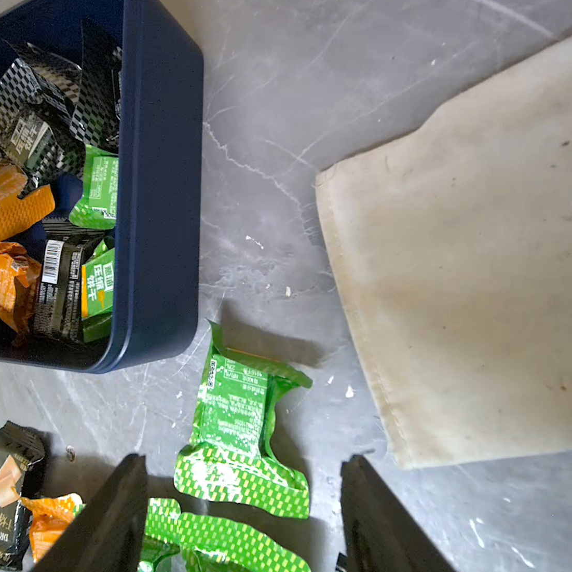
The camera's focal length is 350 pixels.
> Relative to my gripper, is the box at (x=160, y=176) on the left or the right?
Options: right | left
left
> how much sideways and how much vertical for the gripper to target the beige cloth at (x=538, y=230)
Options: 4 inches to the left and 2 inches up | 4 inches to the left and 2 inches down | 4 inches to the right and 2 inches up | 4 inches to the right and 2 inches down
4 inches to the right and 2 inches up
> If I'm looking through this camera, how far away is the box at (x=160, y=176)?
Options: 13 inches | 7 inches
7 inches
> How far would my fingertips travel in a straight line to get to the green cookie at (x=241, y=429)?
Options: 8 inches | 5 inches | 3 inches | 2 inches
3 inches
